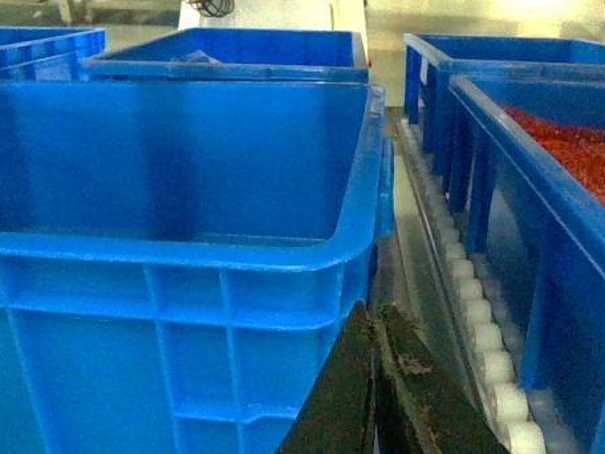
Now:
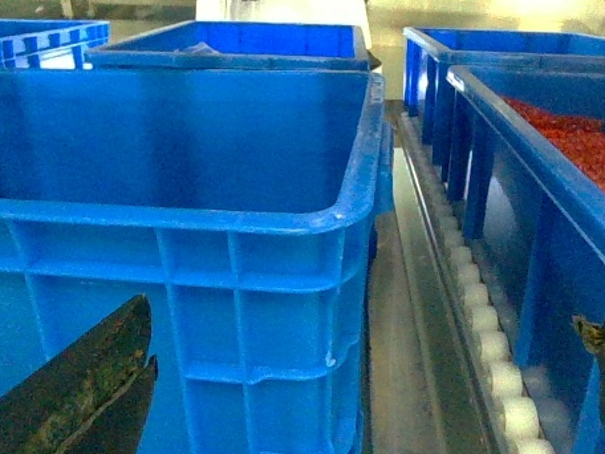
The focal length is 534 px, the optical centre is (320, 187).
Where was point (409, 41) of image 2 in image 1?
[409, 48]
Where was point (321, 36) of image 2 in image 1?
[320, 43]
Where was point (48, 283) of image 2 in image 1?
[31, 318]
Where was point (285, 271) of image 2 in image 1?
[281, 307]
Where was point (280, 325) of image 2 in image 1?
[276, 363]
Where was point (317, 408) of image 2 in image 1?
hidden
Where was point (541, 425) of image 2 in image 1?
[549, 453]
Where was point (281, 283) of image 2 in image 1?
[277, 320]
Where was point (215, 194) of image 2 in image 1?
[212, 207]
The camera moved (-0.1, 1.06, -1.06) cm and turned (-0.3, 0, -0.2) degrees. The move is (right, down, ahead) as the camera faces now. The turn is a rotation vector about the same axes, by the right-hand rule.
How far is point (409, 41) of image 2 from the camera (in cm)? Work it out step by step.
In image 1: (409, 48)
Lens distortion: small
Corrected for the turn = (409, 48) rotated by (0.3, 0, 0.2) degrees = (410, 45)
Disparity in y = 45 − 41 = 4 px, too small to triangulate
Estimated depth ≈ 93.0 cm
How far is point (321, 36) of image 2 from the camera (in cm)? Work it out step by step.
In image 1: (320, 43)
Lens distortion: small
Corrected for the turn = (320, 43) rotated by (0.3, 0, 0.2) degrees = (321, 40)
Disparity in y = 40 − 36 = 4 px, too small to triangulate
Estimated depth ≈ 103.4 cm
